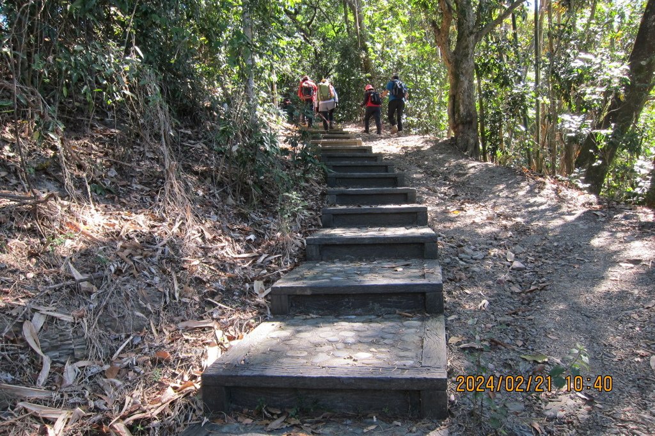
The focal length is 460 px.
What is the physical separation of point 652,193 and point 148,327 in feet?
20.7

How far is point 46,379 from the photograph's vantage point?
2525mm

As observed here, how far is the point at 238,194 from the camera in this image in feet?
15.8

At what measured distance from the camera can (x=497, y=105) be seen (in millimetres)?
8914

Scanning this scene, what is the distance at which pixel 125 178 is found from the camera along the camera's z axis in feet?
13.5

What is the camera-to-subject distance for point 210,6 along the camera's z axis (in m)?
4.70

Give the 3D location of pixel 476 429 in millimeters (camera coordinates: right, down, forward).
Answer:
(754, 1070, 2322)

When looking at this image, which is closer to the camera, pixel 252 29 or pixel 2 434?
pixel 2 434

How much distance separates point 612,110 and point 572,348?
5.23 meters

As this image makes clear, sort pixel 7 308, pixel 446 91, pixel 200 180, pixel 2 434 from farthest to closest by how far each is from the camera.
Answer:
pixel 446 91 → pixel 200 180 → pixel 7 308 → pixel 2 434

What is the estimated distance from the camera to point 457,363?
2.90 metres

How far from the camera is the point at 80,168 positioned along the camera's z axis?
3859 mm

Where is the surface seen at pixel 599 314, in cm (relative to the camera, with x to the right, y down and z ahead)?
(195, 69, 328)

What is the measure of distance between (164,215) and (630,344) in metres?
3.56

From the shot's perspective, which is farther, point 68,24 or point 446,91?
point 446,91

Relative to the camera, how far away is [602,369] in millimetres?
2773

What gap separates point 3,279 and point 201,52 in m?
3.22

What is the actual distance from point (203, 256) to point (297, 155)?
7.80 ft

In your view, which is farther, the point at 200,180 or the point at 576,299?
the point at 200,180

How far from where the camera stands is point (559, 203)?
5586 mm

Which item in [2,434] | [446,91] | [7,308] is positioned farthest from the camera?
[446,91]

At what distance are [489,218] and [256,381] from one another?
3.73m

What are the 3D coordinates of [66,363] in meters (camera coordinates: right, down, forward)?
(-1.50, 0.84, 2.64)
